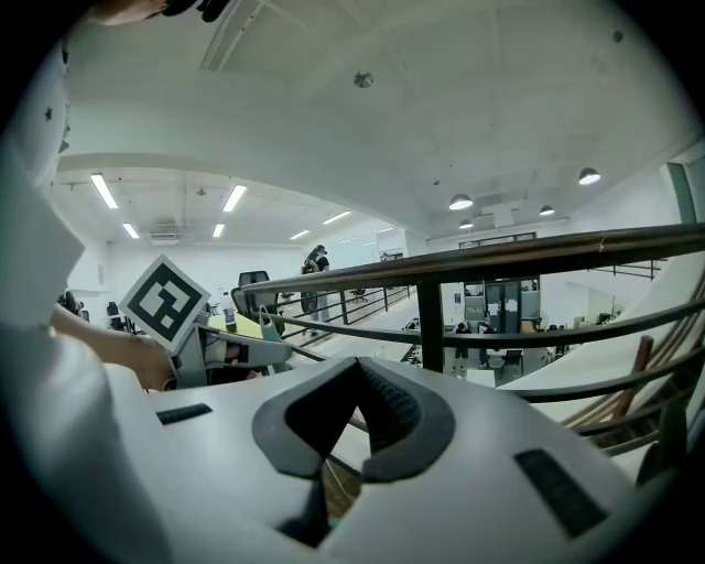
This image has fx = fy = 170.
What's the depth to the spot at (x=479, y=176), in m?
3.18 meters.
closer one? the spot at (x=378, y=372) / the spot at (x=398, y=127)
The spot at (x=378, y=372).
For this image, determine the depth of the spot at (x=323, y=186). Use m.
2.22 meters.
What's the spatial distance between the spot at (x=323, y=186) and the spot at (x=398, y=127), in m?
1.75 meters.
